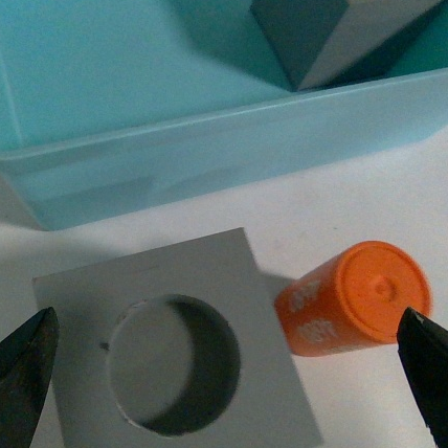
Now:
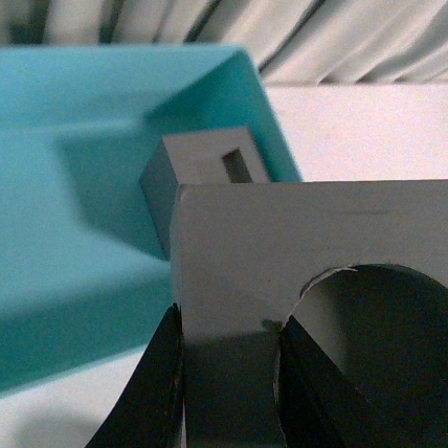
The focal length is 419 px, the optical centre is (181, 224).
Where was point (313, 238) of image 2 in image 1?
moved
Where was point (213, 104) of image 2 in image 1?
out of view
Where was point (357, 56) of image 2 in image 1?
out of view
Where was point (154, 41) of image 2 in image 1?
out of view
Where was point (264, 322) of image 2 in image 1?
moved
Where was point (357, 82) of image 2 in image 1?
out of view
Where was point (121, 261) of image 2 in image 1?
[240, 87]
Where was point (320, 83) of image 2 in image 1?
out of view
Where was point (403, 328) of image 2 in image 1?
moved
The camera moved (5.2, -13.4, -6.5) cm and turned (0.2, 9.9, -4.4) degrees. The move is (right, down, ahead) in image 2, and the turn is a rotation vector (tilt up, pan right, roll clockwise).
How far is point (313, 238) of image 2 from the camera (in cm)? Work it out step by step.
In image 1: it moved, so can't triangulate
Depth by eye ≈ 9.3 cm
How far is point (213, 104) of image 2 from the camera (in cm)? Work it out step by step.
In image 1: out of view, so can't triangulate
Depth by eye ≈ 44.8 cm
